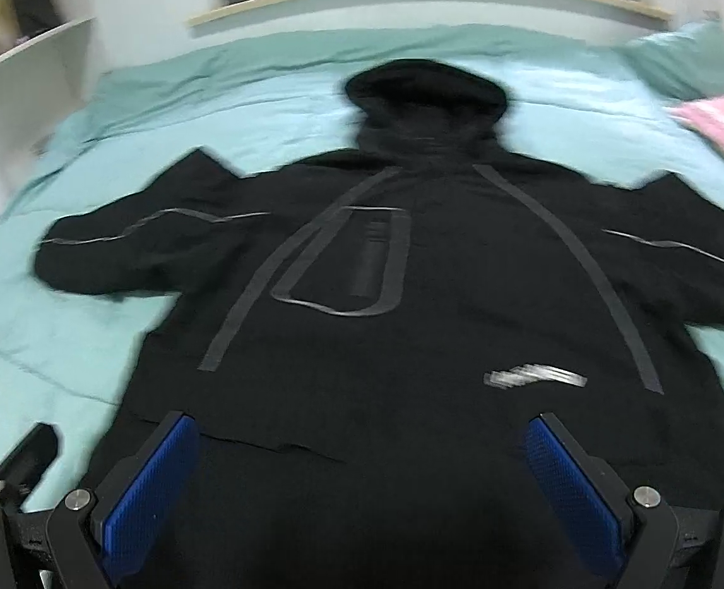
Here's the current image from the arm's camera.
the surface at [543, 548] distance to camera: 6.9 inches.
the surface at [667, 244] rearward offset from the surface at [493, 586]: 6.1 inches.
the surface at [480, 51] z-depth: 29.4 inches.
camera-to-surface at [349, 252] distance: 14.9 inches.
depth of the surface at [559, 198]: 15.8 inches.
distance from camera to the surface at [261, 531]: 8.0 inches.
